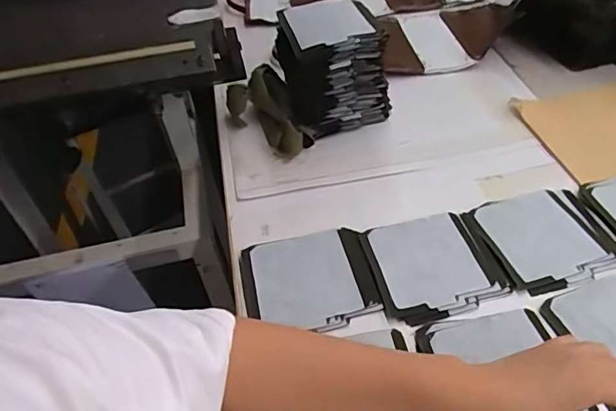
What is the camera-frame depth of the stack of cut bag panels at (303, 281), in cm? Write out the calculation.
Edge pixels: (243, 281), (375, 281)
True size across the view ≈ 14.8 cm
Size in pixels = 375 - 243 = 132 px
Focal length ≈ 510 px
Depth = focal length * true size / size in pixels = 510 * 14.8 / 132 = 57.2 cm
